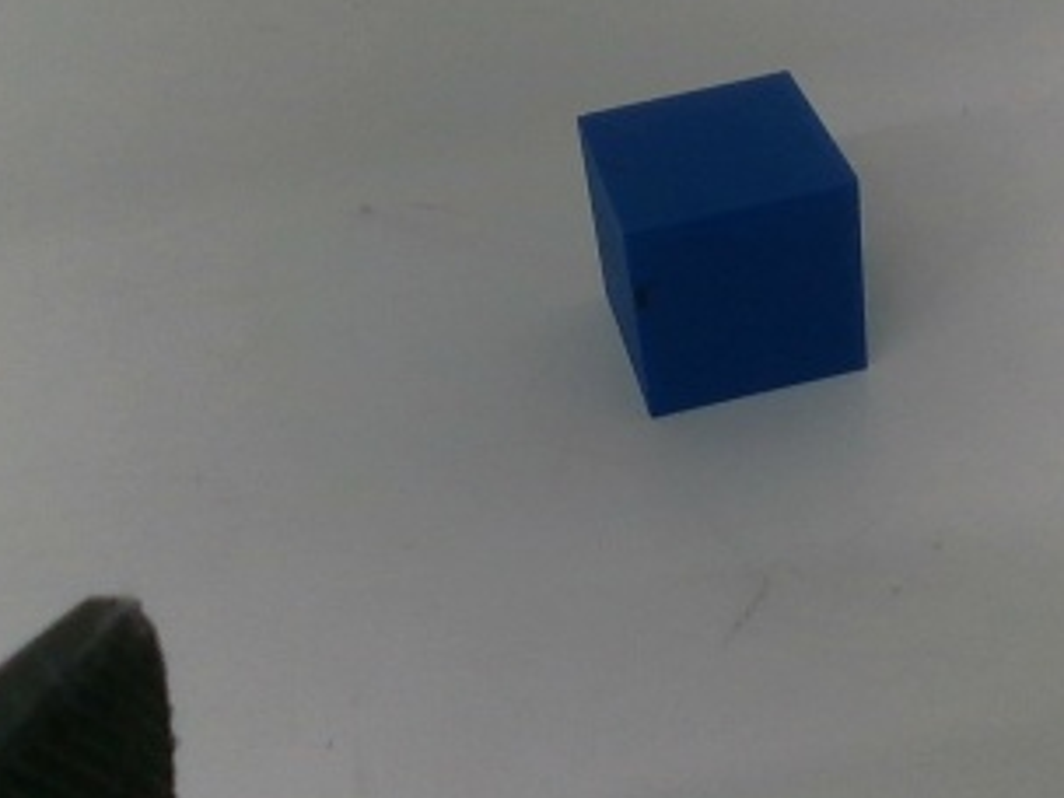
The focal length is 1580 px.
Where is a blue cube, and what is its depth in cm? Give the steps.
Location: (726, 197)
Edges: (700, 93), (764, 390)
Size in pixels = √((764 − 700)² + (390 − 93)²) = 304 px
Actual size ≈ 6.8 cm
Distance = focal length × actual size ÷ size in pixels = 1580 × 6.8 ÷ 304 = 35.3 cm
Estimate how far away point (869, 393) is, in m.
0.34
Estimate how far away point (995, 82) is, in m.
0.44
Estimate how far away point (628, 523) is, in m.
0.33
